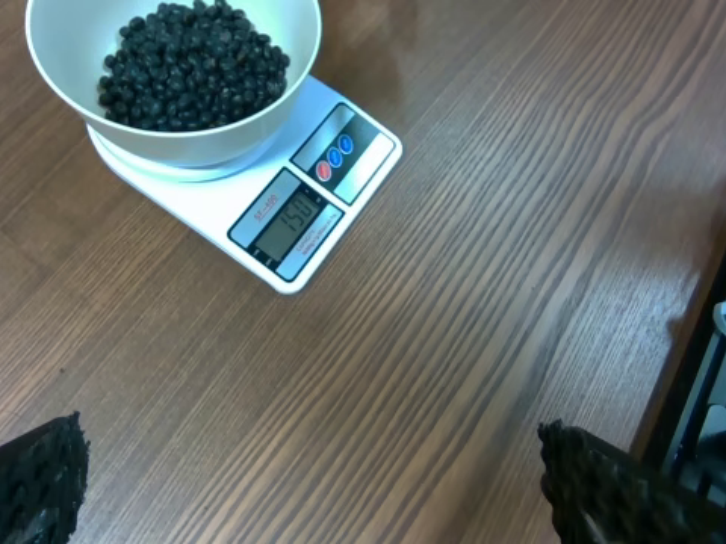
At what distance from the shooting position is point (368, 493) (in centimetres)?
31.0

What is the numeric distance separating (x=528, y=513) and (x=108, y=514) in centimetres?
26.3

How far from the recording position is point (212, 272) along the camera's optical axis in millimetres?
334

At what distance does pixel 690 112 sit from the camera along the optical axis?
0.464m

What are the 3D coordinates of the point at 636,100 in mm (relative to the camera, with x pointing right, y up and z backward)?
(243, 154, -457)

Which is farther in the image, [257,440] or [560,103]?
[560,103]

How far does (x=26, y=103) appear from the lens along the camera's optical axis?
34.8 cm

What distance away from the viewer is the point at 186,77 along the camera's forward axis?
0.313m

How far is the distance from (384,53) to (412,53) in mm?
24

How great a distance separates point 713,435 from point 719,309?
3.69 inches

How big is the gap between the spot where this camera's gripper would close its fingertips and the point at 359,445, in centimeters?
23.6

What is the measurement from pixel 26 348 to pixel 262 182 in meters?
0.187

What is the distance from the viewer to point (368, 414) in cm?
32.5

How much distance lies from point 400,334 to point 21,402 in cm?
24.6

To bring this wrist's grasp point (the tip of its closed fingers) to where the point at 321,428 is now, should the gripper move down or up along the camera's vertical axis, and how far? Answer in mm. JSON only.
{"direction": "down", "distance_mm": 67}

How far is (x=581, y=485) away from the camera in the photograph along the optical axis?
8.9 centimetres

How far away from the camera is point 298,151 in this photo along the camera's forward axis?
35.1cm

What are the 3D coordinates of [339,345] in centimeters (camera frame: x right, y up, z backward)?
(-1.7, -5.0, -33.5)

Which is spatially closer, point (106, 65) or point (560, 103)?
point (106, 65)

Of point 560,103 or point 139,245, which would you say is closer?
point 139,245

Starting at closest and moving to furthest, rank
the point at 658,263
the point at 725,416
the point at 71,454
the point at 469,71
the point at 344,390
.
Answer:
1. the point at 71,454
2. the point at 344,390
3. the point at 725,416
4. the point at 658,263
5. the point at 469,71

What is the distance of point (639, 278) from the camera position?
39.8cm

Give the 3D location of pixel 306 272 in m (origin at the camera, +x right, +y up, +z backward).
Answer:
(-0.039, -0.001, -0.331)

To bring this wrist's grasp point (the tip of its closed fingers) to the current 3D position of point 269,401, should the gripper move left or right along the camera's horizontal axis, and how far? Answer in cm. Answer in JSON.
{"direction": "left", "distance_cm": 5.3}

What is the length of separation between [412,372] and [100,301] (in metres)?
0.215

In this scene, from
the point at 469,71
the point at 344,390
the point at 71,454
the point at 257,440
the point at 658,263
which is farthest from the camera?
the point at 469,71

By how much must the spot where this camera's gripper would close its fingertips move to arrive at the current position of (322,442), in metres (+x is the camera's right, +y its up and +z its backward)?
(-0.018, -0.075, -0.219)
